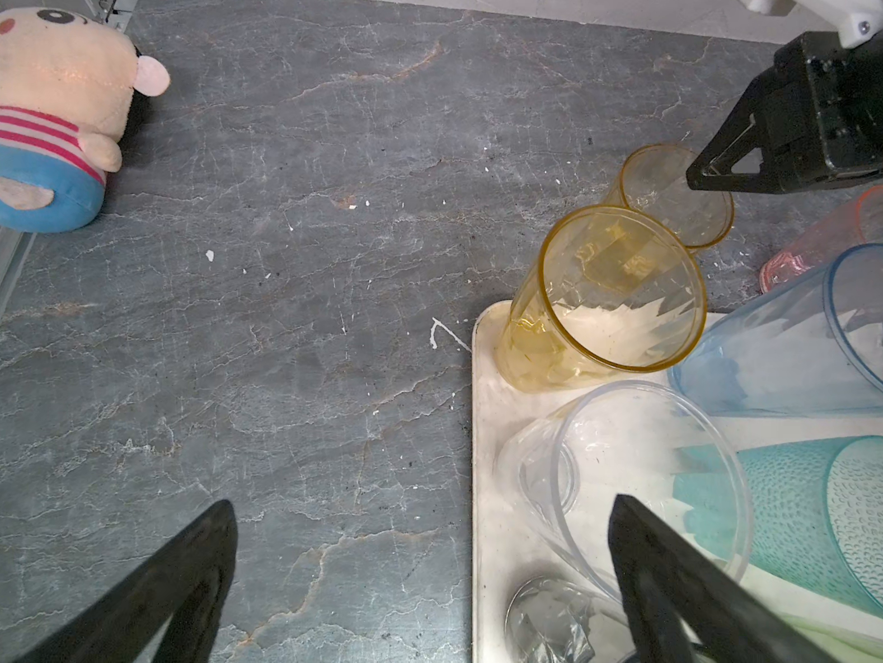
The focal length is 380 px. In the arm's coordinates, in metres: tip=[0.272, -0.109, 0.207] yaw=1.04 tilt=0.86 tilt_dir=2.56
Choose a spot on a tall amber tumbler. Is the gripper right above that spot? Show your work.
Tall amber tumbler: pixel (643, 272)
Where the gripper would land: (404, 496)
Error right in the image ≈ 0.129 m
Error up in the image ≈ 0.108 m
Image right, in the arm's axes = (cos(yaw), sin(yaw)) = (cos(1.04), sin(1.04)) = (0.506, 0.862)
Image up, in the arm's axes = (-sin(yaw), cos(yaw)) = (-0.862, 0.506)
Move = error right · image right + error up · image up = 0.129 · (0.506, 0.862) + 0.108 · (-0.862, 0.506) = (-0.028, 0.166) m
New position = tip + move = (0.272, -0.109) + (-0.028, 0.166) = (0.244, 0.057) m
Distance to move = √((-0.028)² + 0.166²) = 0.168 m
Lined up (within 0.02 m)? 0.168 ≥ 0.02, so no
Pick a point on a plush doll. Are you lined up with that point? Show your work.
Plush doll: pixel (53, 71)
Where the gripper would land: (404, 496)
Error right in the image ≈ -0.269 m
Error up in the image ≈ 0.277 m
Image right, in the arm's axes = (cos(yaw), sin(yaw)) = (cos(1.04), sin(1.04)) = (0.506, 0.862)
Image up, in the arm's axes = (-sin(yaw), cos(yaw)) = (-0.862, 0.506)
Move = error right · image right + error up · image up = -0.269 · (0.506, 0.862) + 0.277 · (-0.862, 0.506) = (-0.375, -0.092) m
New position = tip + move = (0.272, -0.109) + (-0.375, -0.092) = (-0.103, -0.201) m
Distance to move = √((-0.375)² + (-0.092)²) = 0.386 m
Lined up (within 0.02 m)? 0.386 ≥ 0.02, so no
